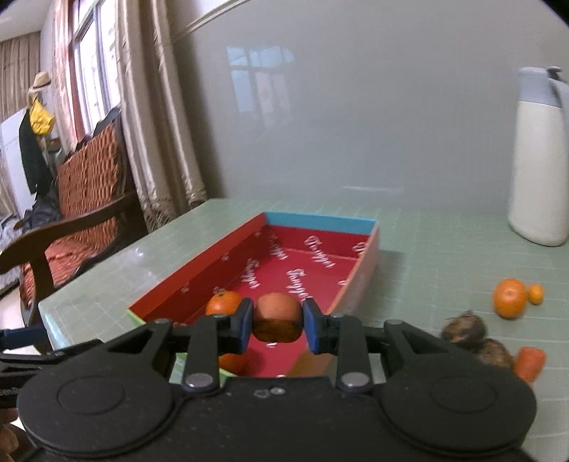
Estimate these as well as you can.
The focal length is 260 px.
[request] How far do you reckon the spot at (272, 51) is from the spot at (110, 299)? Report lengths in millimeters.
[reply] 590 mm
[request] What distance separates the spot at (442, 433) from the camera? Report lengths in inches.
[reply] 1.3 in
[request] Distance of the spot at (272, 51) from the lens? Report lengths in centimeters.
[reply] 48.7 cm
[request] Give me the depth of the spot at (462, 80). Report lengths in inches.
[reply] 12.5 in
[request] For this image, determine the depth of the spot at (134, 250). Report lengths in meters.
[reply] 0.483 m
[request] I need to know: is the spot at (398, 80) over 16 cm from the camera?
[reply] yep
